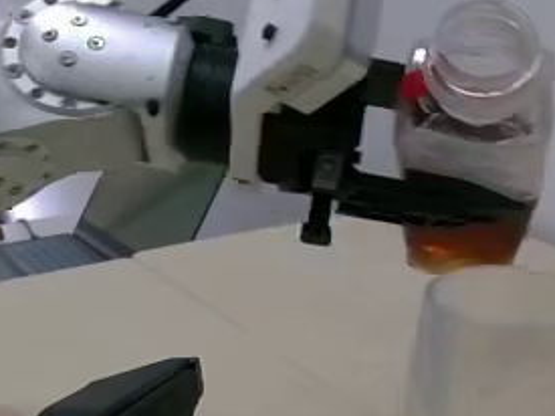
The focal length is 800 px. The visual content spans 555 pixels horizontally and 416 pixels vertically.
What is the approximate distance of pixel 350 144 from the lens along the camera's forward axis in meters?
0.29

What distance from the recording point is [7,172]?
1.023 feet

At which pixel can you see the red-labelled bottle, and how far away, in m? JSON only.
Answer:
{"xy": [477, 136], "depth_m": 0.278}

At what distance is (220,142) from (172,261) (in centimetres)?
45.5

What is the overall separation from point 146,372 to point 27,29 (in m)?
0.24

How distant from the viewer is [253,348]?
0.57 m

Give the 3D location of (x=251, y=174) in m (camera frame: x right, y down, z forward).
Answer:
(-0.009, -0.012, 0.306)

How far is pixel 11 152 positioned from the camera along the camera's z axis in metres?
0.30

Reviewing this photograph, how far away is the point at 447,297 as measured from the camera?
0.732 ft

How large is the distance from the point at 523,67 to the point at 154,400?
219mm

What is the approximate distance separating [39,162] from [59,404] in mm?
242

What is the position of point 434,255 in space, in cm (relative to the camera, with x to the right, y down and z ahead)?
(6.3, 1.9, 31.4)

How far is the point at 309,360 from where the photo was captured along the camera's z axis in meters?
0.55

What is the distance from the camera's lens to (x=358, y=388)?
1.669 feet

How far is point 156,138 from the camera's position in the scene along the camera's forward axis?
31.4 centimetres
